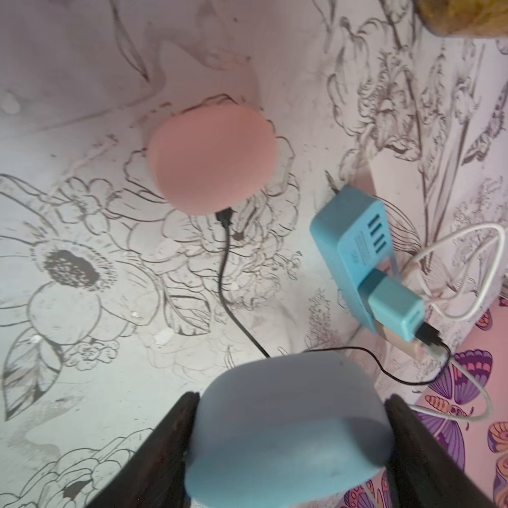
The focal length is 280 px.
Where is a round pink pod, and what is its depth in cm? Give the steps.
Position in the image: (211, 149)
Edge pixels: (154, 179), (274, 135)
Size in pixels = √((274 - 154)² + (179 - 135)²) = 128 px
Actual size ≈ 5.7 cm
Depth = focal length × actual size / size in pixels = 280 × 5.7 / 128 = 12.5 cm
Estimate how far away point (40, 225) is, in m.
0.12
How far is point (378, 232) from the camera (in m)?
0.22
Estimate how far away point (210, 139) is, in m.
0.12
